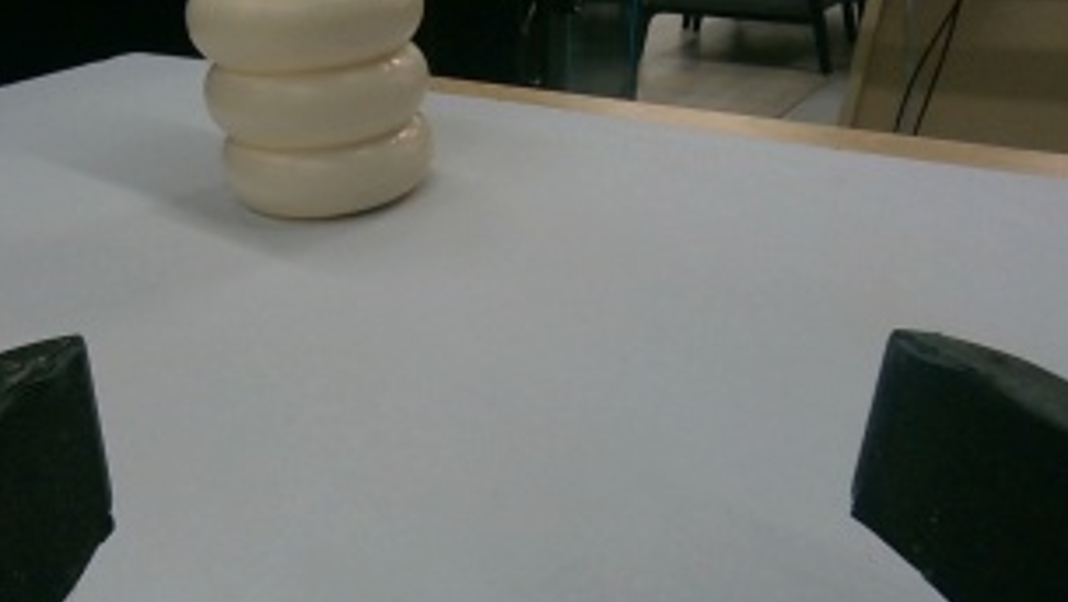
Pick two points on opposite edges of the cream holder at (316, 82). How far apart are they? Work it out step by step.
Real span ≈ 9.8 cm
Edge pixels: (209, 107), (426, 71)
Span in the image = sqrt((426 - 209)^2 + (107 - 71)^2) = 220 px
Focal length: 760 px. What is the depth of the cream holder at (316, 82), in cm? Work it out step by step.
Distance from the camera = focal length * real span / span in the image = 760 * 9.8 / 220 = 33.9 cm
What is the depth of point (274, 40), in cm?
30.0
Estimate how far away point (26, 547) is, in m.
0.073
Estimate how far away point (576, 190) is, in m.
0.359
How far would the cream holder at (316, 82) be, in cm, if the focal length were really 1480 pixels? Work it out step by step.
Distance from the camera = focal length * real span / span in the image = 1480 * 9.8 / 220 = 65.9 cm
